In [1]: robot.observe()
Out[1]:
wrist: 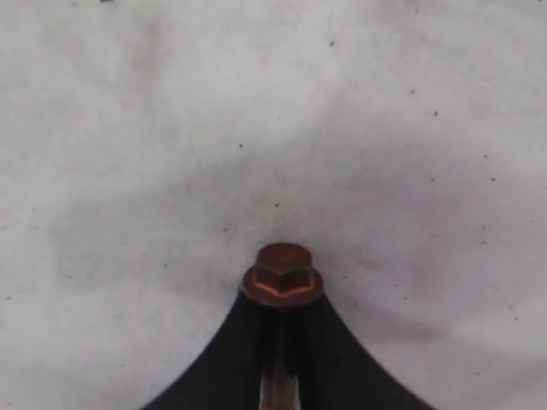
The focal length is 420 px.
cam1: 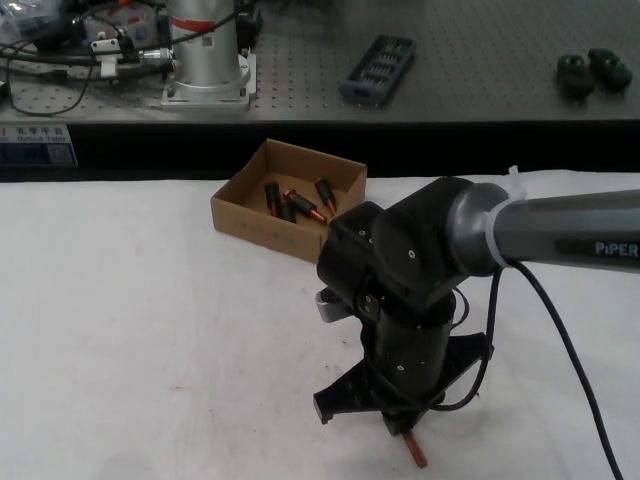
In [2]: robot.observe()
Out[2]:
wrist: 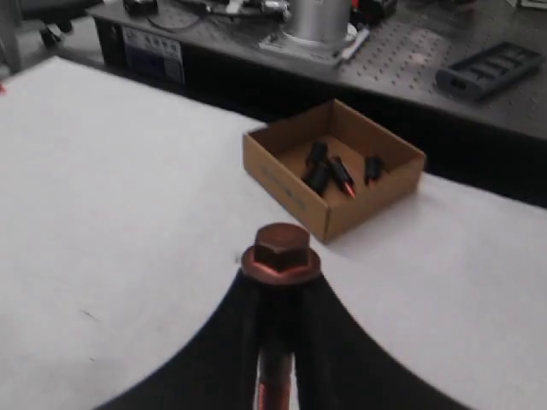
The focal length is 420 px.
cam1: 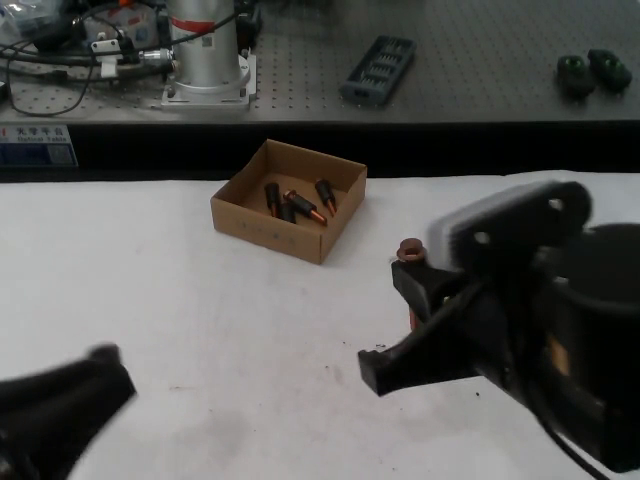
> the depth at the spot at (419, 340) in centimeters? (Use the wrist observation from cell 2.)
34.8 cm
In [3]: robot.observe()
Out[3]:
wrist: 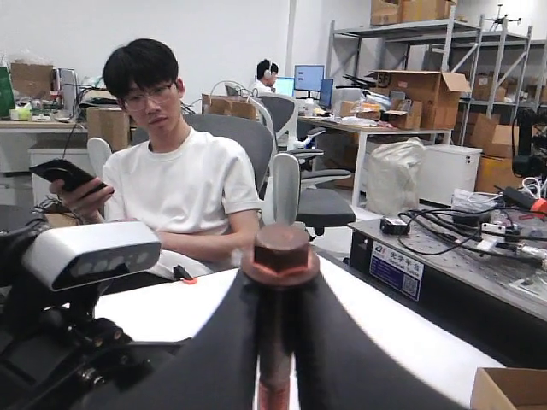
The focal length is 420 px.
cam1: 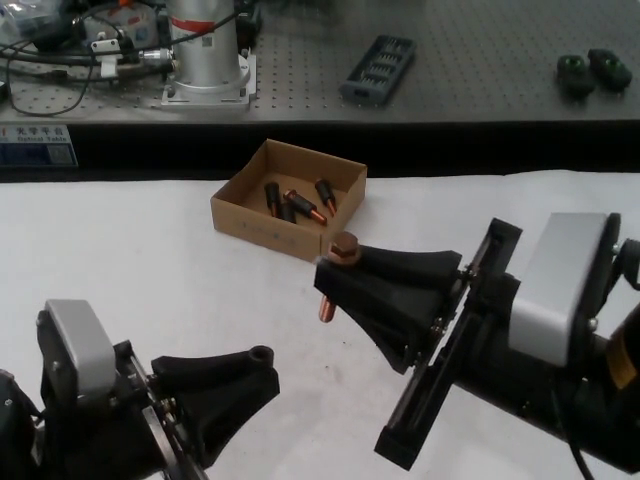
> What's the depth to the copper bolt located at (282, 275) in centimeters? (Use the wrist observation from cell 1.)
10.8 cm
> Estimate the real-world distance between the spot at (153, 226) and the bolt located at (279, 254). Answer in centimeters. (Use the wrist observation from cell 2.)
35.2 cm
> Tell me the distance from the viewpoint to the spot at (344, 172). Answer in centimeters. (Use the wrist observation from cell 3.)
198.7 cm
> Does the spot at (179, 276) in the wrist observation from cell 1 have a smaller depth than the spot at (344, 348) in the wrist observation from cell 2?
No
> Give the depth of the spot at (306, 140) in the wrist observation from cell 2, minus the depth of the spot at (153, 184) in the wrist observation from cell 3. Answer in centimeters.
-60.5 cm
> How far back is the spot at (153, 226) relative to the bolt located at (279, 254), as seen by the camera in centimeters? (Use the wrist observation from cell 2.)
32.7 cm
